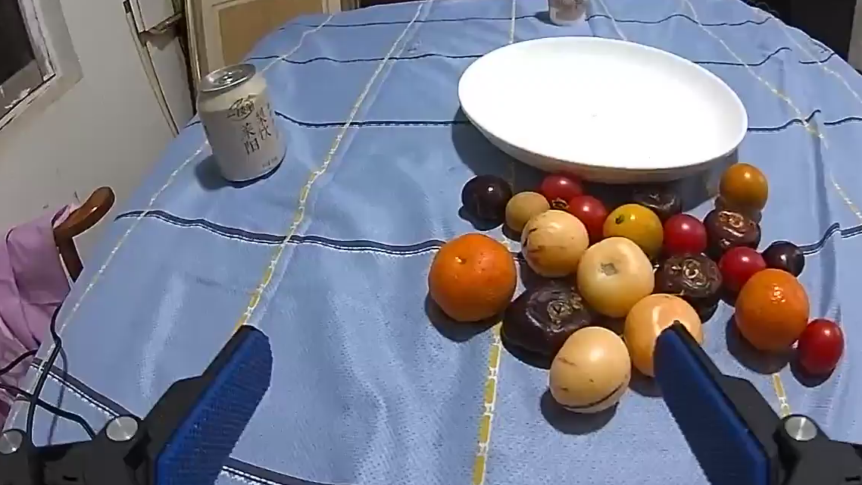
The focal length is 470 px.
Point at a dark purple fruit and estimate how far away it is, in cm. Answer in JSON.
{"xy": [487, 195], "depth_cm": 30.6}
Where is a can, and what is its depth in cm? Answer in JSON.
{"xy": [234, 103], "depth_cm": 33.5}
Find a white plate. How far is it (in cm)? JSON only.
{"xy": [583, 106], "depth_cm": 41.9}
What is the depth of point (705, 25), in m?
0.632
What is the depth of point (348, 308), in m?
0.264
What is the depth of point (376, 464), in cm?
18.5
